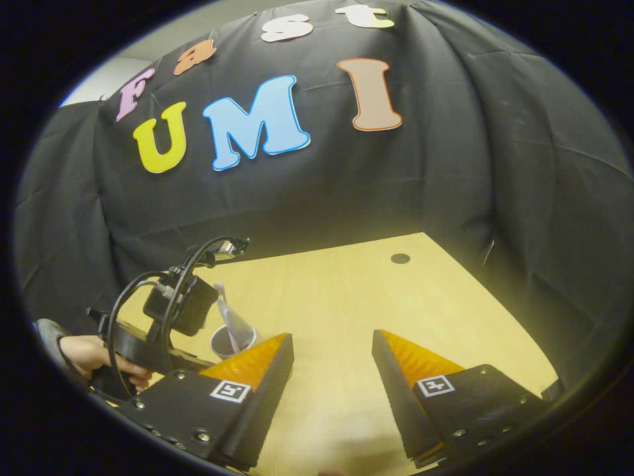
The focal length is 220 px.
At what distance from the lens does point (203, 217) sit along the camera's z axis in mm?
717

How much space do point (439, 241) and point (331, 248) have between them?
382mm

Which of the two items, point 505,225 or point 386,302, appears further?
point 505,225

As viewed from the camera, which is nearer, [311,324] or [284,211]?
[311,324]

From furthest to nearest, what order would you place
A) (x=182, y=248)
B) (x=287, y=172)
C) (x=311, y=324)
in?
(x=182, y=248) → (x=287, y=172) → (x=311, y=324)

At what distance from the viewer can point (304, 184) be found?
2.032 feet

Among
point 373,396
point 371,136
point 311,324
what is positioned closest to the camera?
point 373,396

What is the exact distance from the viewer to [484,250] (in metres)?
0.63

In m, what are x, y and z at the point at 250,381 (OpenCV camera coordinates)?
(-0.034, 0.080, 0.078)

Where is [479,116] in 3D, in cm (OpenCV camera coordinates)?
(53.4, -47.7, 43.2)

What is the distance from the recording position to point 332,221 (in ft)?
2.18

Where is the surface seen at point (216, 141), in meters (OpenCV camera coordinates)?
(-0.350, -0.377, 0.598)

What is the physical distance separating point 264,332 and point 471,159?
80.3 cm

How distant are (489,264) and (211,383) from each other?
900 millimetres

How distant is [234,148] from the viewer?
60.2 cm

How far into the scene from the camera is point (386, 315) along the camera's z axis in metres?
0.36

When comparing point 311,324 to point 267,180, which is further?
point 267,180

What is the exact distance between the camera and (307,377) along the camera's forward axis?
24.9cm

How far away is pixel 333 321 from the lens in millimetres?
371

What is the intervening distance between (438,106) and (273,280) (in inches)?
31.13

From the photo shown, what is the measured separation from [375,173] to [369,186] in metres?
0.05

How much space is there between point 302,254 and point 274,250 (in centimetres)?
10.9

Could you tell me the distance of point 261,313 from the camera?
0.44 metres
